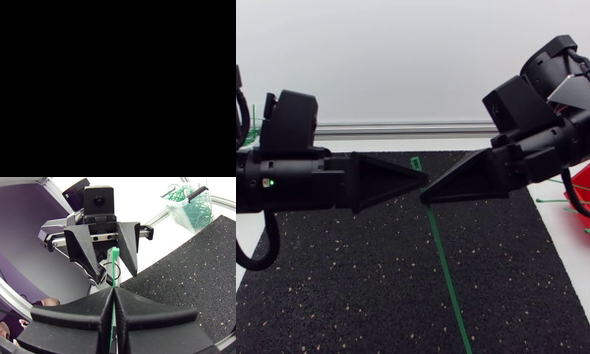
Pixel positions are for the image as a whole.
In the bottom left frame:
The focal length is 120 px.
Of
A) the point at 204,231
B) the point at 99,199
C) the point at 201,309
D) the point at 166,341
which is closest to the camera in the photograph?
the point at 166,341

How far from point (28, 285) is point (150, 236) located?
4.702 ft

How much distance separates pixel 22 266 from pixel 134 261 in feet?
4.975

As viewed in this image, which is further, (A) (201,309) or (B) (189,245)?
(B) (189,245)

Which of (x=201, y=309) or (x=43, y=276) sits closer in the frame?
(x=201, y=309)

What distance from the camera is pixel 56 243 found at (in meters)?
0.150

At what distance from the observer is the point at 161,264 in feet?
1.477

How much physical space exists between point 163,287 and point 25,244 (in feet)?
5.625

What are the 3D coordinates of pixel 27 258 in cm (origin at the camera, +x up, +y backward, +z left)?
(6.7, -121.4, 116.4)

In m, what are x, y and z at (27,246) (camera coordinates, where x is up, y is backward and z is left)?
(0.236, -1.264, 1.250)

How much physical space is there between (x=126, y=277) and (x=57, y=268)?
4.763 feet

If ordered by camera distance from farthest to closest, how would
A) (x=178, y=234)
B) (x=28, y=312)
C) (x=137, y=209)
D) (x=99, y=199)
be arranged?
1. (x=137, y=209)
2. (x=178, y=234)
3. (x=28, y=312)
4. (x=99, y=199)

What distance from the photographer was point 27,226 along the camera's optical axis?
1.378 m

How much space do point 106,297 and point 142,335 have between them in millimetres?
39

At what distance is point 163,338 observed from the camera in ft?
0.113

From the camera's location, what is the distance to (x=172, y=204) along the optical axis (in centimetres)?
37.5

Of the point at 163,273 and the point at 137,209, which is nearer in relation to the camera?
the point at 163,273

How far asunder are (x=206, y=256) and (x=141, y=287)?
26.5 centimetres

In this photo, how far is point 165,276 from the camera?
401mm

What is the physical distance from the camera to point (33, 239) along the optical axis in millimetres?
1430

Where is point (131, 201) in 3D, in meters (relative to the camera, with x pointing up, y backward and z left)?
(0.407, -0.680, -0.088)

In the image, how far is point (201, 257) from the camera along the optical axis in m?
0.328

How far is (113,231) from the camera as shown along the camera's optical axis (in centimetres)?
17.2
